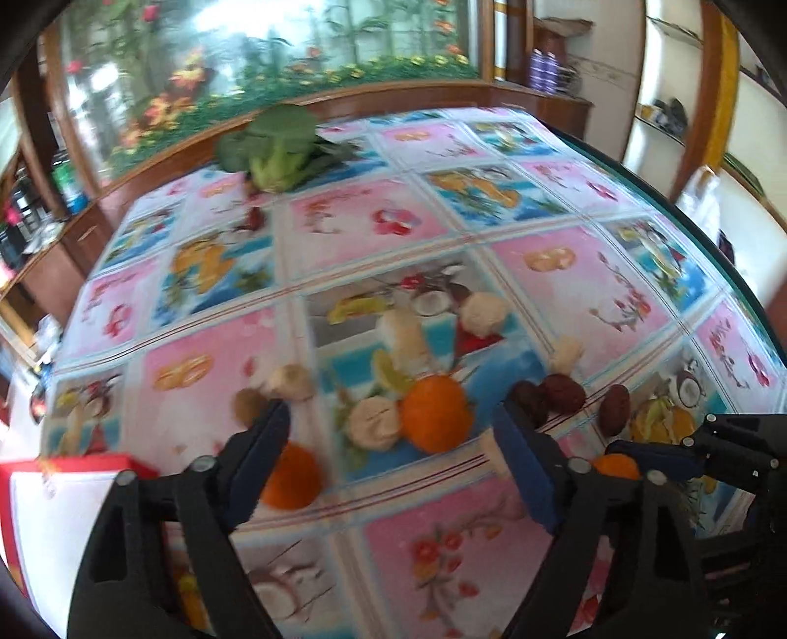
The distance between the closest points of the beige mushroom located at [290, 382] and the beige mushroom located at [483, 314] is 0.091 meters.
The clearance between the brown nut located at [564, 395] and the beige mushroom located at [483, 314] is 0.040 meters.
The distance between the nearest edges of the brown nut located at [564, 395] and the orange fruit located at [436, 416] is 0.045 meters.
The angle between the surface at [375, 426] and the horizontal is 19 degrees.
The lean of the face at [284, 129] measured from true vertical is 37 degrees.
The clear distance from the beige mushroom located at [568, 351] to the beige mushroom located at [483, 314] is 0.033 meters.
